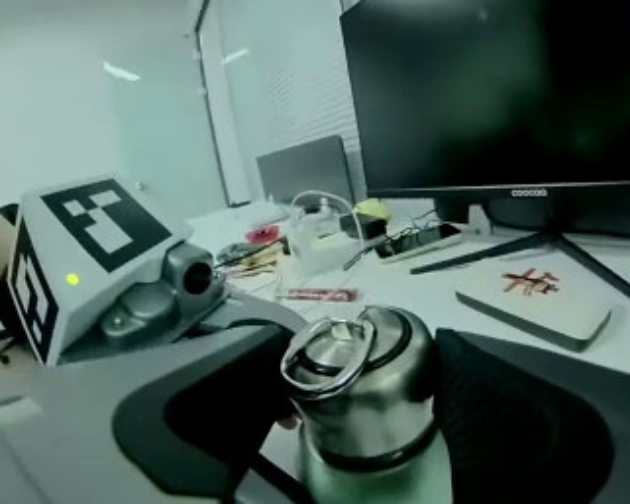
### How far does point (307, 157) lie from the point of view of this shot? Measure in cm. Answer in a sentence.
The distance between the camera and point (307, 157) comes out to 99.2 cm.

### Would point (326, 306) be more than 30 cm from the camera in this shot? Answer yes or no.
Yes

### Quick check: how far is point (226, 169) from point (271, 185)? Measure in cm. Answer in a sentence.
The distance separating point (226, 169) and point (271, 185) is roughly 121.5 cm.

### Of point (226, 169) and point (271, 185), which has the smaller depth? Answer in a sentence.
Between point (226, 169) and point (271, 185), the one that comes first in depth is point (271, 185).

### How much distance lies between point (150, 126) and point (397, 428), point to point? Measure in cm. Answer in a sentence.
The actual distance between point (150, 126) and point (397, 428) is close to 286.6 cm.

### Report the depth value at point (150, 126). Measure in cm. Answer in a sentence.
In this image, the depth of point (150, 126) is roughly 229.3 cm.

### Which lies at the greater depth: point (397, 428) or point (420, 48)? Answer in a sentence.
Of point (397, 428) and point (420, 48), the one farther from the camera is point (420, 48).

